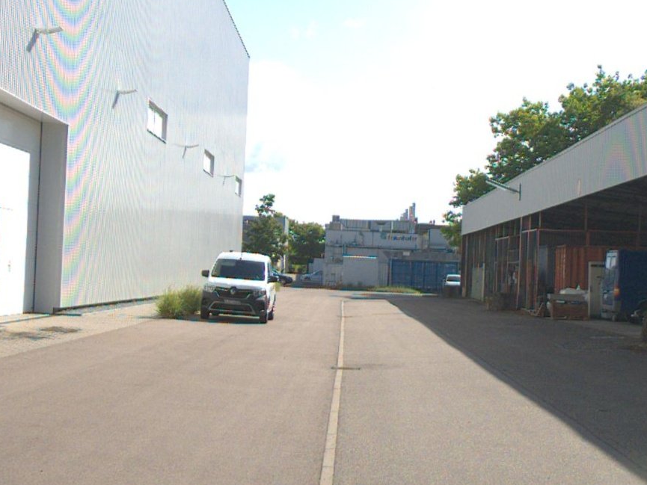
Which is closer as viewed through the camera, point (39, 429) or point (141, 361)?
point (39, 429)

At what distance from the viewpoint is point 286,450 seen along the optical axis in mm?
10240

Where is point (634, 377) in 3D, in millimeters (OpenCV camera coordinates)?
(4689, 1933, 18100)

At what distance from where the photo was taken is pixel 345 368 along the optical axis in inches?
797

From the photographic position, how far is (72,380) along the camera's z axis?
48.3ft

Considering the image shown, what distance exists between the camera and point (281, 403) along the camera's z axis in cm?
1379

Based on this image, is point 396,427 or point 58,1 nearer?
point 396,427

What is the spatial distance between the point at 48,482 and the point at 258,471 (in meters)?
1.67

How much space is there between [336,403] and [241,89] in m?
60.8

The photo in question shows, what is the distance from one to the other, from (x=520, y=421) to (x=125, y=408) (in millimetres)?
4077

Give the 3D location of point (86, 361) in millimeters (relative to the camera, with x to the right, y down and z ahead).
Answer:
(-3468, 1660, 17713)

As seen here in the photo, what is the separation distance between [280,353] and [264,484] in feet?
44.5

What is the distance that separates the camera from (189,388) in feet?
48.6

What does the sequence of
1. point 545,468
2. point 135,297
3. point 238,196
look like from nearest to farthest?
point 545,468 → point 135,297 → point 238,196

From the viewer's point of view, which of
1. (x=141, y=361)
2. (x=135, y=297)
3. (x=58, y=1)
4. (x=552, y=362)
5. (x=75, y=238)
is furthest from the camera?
(x=135, y=297)

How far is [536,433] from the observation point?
1148cm

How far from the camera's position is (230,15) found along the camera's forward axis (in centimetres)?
6517

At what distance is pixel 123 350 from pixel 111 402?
737 centimetres

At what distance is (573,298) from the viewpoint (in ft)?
136

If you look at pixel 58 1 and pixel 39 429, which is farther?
pixel 58 1

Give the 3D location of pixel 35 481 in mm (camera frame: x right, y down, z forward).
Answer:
(-1908, 1514, 8005)

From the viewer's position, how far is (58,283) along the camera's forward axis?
2935cm

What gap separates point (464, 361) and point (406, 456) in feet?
36.7
